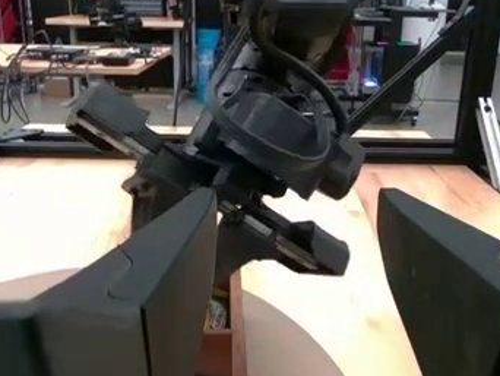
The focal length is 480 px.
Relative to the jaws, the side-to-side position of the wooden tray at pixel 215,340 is 36 mm to the left.
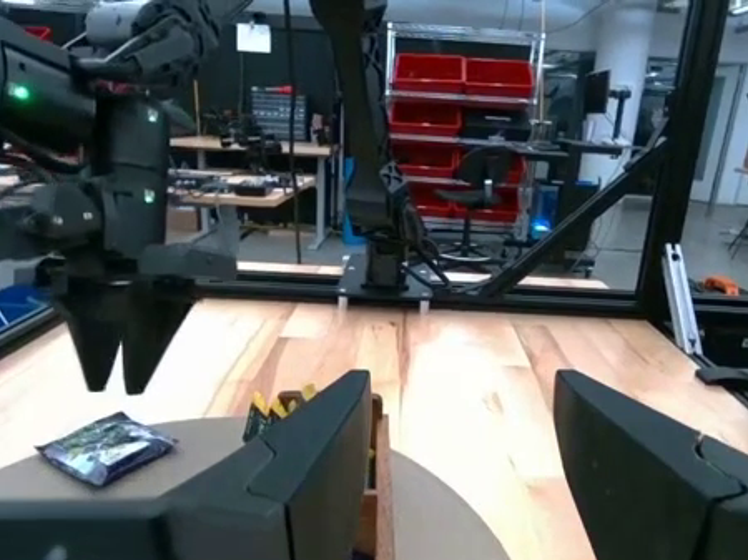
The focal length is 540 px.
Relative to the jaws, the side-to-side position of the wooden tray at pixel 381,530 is 28 mm to the left.
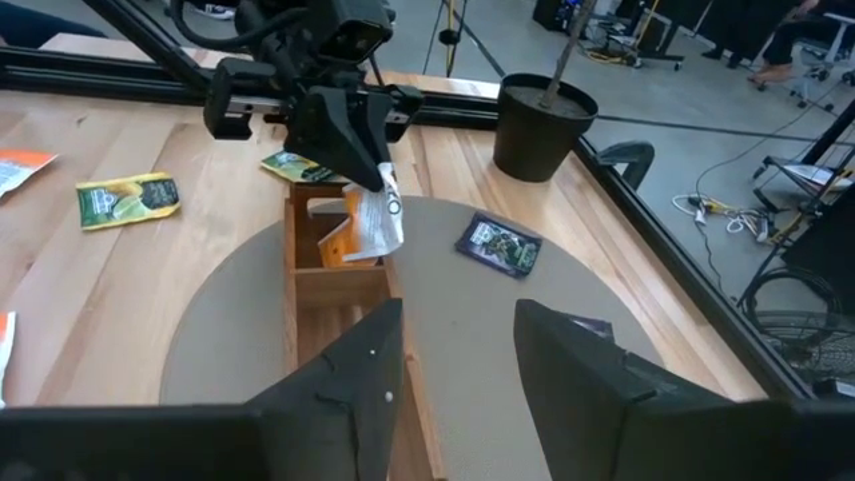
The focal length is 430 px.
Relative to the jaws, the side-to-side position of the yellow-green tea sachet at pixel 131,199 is 273 mm to the left.
